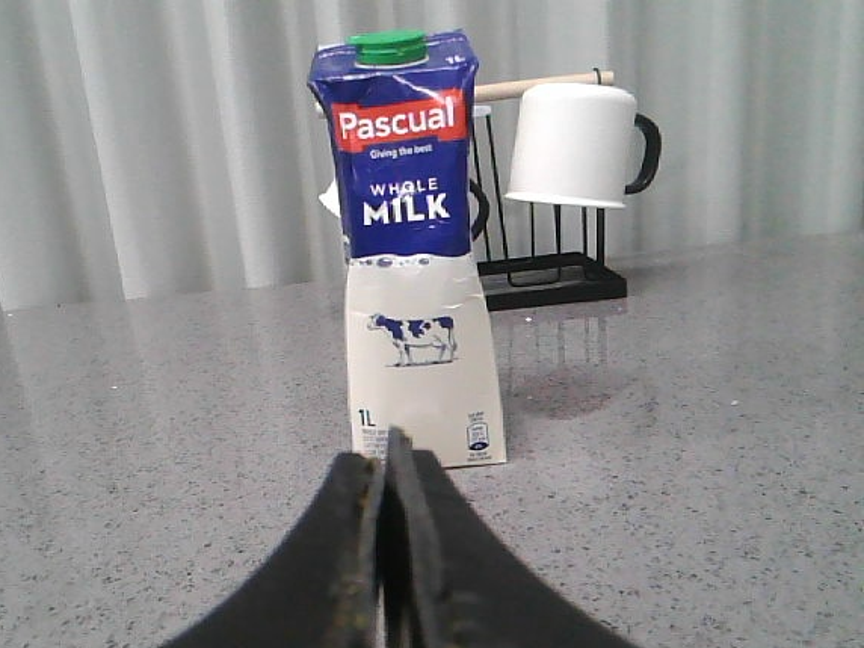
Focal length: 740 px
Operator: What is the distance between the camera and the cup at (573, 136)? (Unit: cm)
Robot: I'd say 55.3 centimetres.
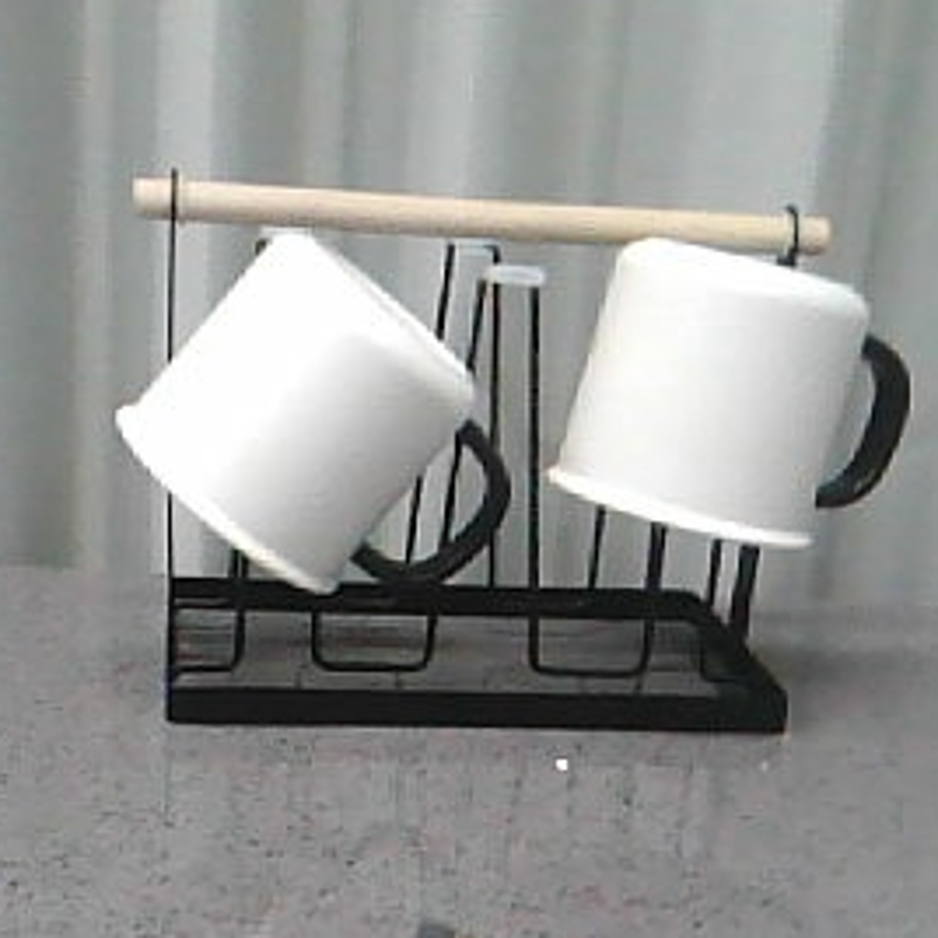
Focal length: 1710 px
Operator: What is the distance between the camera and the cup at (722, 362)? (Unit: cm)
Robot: I'd say 55.3 centimetres.
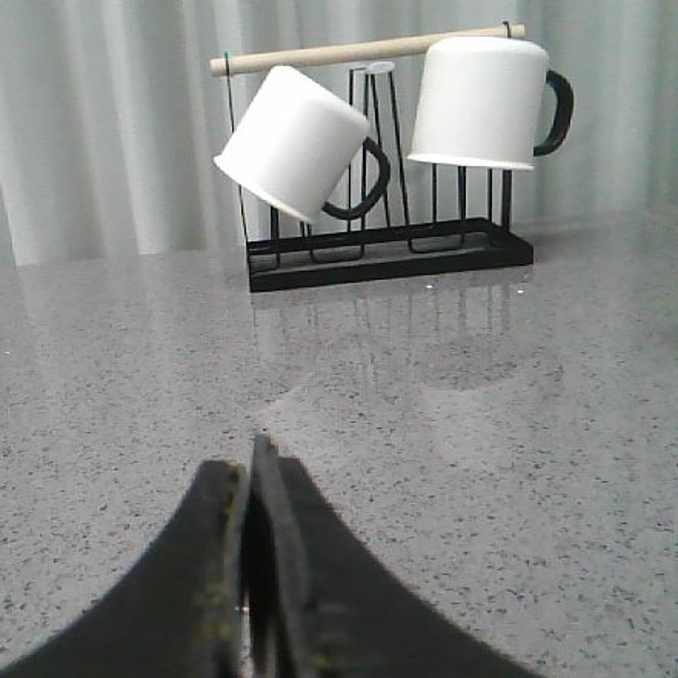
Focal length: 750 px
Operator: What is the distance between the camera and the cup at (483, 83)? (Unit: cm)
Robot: I'd say 53.2 centimetres.
